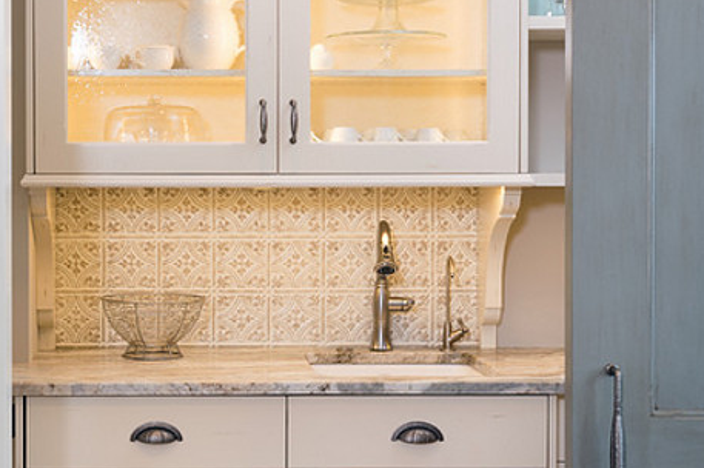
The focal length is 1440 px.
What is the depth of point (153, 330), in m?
3.56
